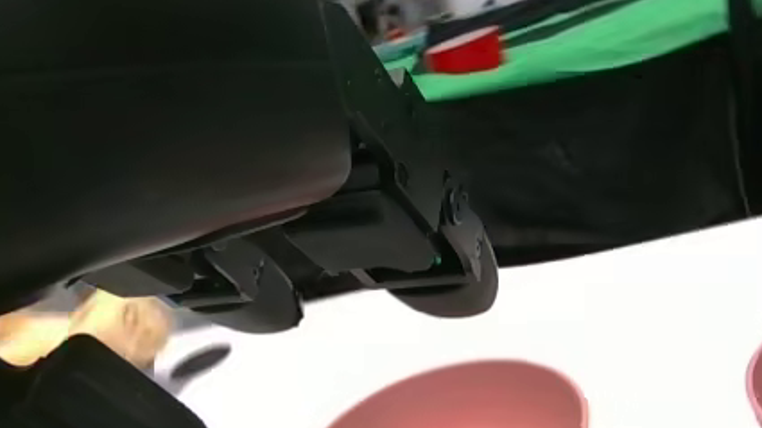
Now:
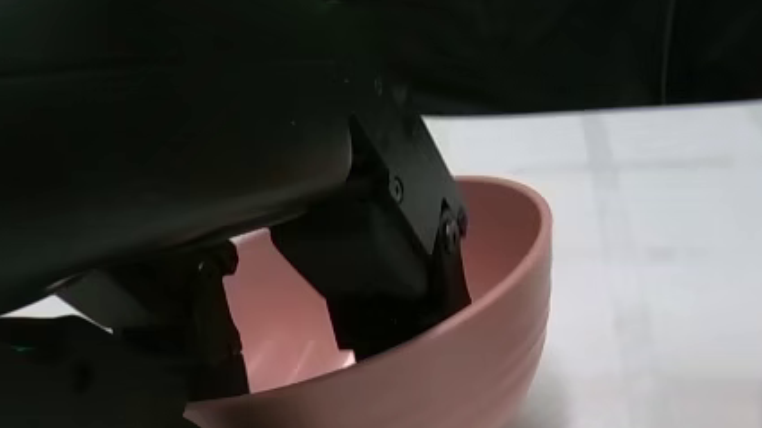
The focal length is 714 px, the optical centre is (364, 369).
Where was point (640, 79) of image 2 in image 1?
[719, 183]
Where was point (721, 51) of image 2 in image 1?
out of view
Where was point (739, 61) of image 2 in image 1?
out of view
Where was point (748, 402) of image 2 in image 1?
out of view
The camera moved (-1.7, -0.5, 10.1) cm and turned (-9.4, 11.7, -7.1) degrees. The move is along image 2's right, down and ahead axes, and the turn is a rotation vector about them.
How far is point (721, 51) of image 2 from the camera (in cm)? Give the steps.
Same point in image 1: out of view, so can't triangulate
Estimated depth: about 71.0 cm
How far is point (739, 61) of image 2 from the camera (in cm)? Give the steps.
Same point in image 1: out of view, so can't triangulate
Estimated depth: about 71.1 cm
